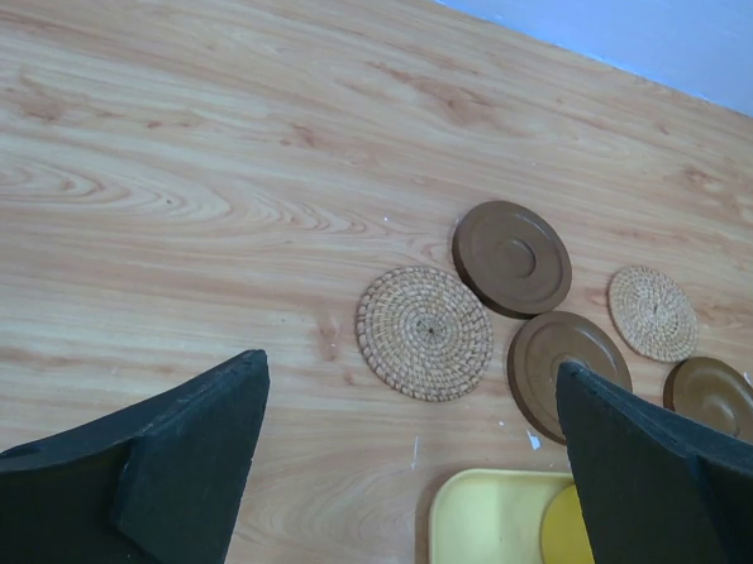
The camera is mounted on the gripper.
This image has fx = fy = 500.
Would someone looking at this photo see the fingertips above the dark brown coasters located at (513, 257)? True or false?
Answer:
False
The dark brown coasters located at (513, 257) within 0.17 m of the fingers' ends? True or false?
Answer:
False
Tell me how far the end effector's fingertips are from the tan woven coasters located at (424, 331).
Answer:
Around 0.220 m
